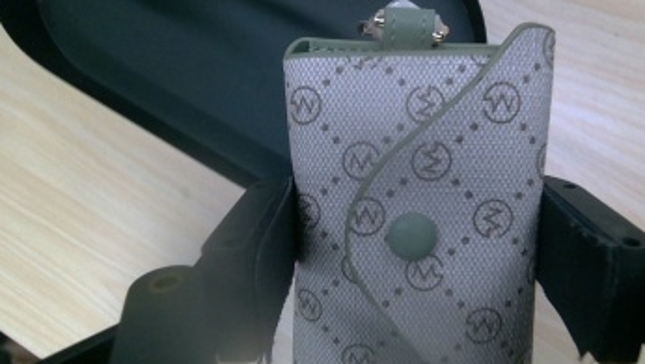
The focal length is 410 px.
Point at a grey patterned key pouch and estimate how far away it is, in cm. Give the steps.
Location: (416, 112)
Edges: (299, 204), (537, 204)
Size in the image = 537 - 299 = 238 px
Physical size ≈ 5.1 cm
Distance = focal length * physical size / size in the image = 410 * 5.1 / 238 = 8.8 cm
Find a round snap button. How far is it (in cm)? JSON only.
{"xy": [411, 238], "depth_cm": 8.3}
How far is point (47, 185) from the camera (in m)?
0.262
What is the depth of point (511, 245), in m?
0.084
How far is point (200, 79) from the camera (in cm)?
23.9
